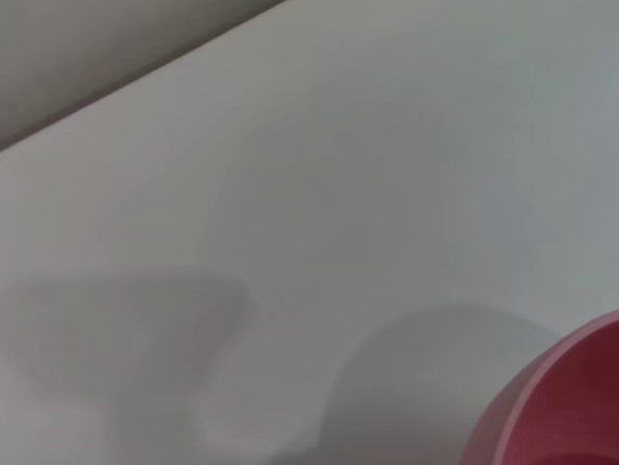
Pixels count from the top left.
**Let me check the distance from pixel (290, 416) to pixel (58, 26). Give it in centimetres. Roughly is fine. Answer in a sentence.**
The direct distance between pixel (290, 416) and pixel (58, 26) works out to 21 cm.

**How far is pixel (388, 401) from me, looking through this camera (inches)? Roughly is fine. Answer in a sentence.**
The distance between the lens and pixel (388, 401) is 10 in.

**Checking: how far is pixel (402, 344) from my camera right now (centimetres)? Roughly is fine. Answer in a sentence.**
In this image, the depth of pixel (402, 344) is roughly 28 cm.

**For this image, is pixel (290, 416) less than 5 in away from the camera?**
no

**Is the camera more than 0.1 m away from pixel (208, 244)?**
yes

